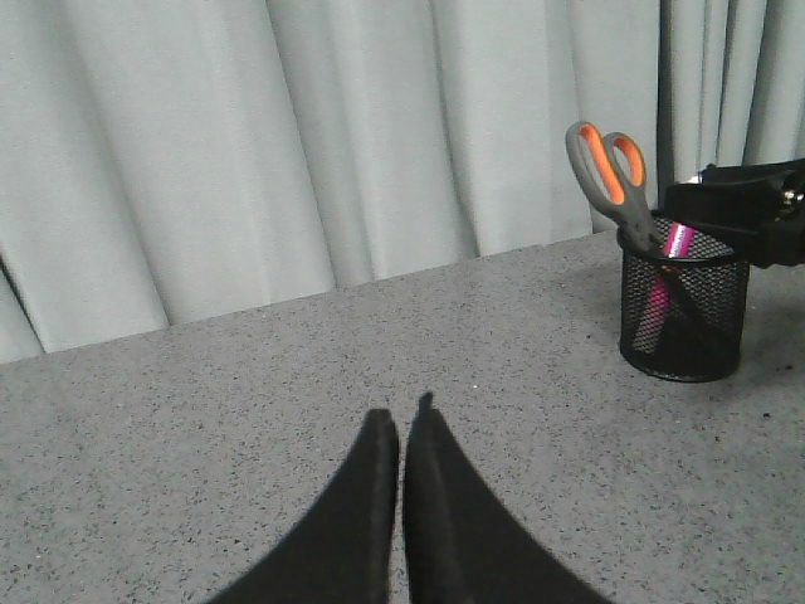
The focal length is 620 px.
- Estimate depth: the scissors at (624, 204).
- 417 mm
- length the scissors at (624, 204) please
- 84 mm
